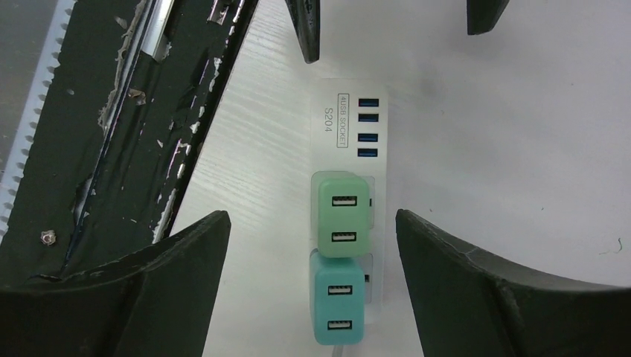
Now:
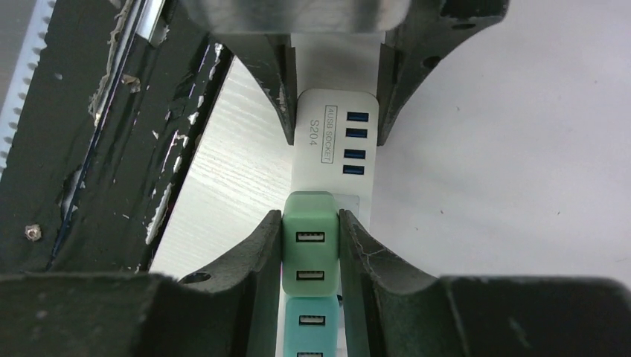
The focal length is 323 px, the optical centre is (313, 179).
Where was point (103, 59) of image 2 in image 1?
[111, 75]
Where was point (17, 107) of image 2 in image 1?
[33, 121]
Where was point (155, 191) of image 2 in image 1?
[160, 196]
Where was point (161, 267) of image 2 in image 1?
hidden
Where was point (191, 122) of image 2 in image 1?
[193, 131]
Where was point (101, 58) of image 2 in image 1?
[109, 74]
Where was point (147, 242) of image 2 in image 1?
[154, 243]
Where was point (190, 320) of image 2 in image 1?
on the gripper
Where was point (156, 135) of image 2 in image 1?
[161, 144]
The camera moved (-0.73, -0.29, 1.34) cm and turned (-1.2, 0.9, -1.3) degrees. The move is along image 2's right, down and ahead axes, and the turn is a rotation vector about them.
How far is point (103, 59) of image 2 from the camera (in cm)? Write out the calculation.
Match in image 1: (111, 75)
Lens distortion: small
Corrected for the turn = (111, 75) rotated by (1.2, -0.9, 1.3) degrees = (105, 62)
Parallax in y = 62 - 59 = 3 px, too small to triangulate
Estimated depth ≈ 21.3 cm
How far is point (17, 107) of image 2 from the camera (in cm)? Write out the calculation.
Match in image 1: (33, 121)
Lens distortion: small
Corrected for the turn = (33, 121) rotated by (1.2, -0.9, 1.3) degrees = (24, 107)
Parallax in x = 24 - 17 = 7 px, too small to triangulate
Estimated depth ≈ 21.9 cm
